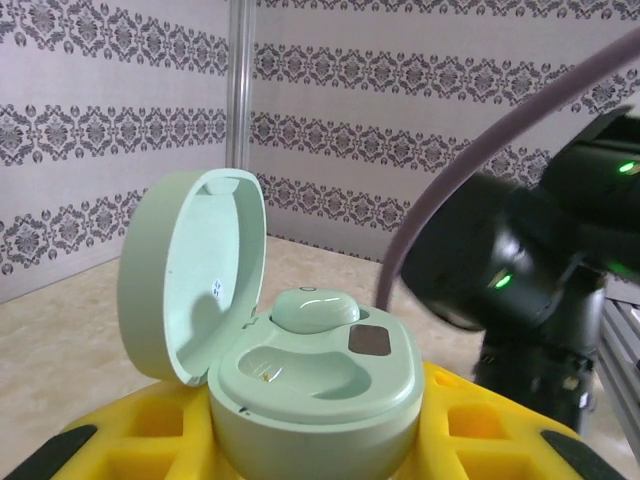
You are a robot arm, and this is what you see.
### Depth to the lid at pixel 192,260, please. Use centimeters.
8.4 centimeters

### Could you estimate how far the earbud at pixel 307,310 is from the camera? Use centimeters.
9.0 centimeters

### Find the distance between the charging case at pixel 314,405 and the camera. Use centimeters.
5.8 centimeters

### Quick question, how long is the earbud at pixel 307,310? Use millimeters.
21 millimeters

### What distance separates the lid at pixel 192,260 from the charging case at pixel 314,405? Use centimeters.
4.1 centimeters

